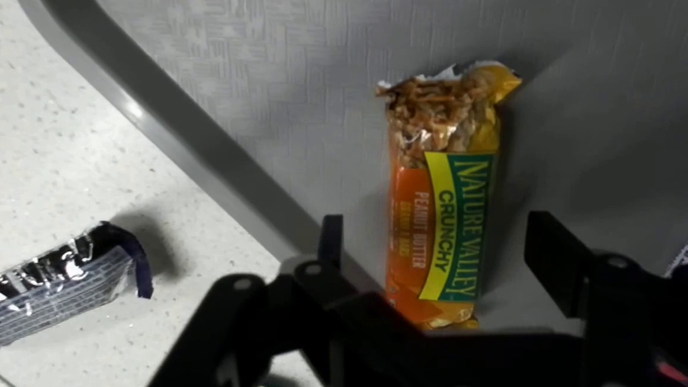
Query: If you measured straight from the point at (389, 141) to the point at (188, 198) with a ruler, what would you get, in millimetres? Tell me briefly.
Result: Between the point at (389, 141) and the point at (188, 198), the distance is 109 mm.
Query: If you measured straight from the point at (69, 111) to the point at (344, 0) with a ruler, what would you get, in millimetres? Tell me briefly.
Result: Between the point at (69, 111) and the point at (344, 0), the distance is 141 mm.
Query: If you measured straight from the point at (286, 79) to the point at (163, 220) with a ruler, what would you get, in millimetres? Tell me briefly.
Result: Between the point at (286, 79) and the point at (163, 220), the distance is 102 mm.
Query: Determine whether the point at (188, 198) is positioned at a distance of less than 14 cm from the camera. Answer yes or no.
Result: no
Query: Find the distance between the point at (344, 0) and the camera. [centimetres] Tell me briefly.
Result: The estimated depth of the point at (344, 0) from the camera is 16.4 cm.
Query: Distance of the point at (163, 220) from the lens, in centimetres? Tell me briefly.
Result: The camera is separated from the point at (163, 220) by 22.4 cm.
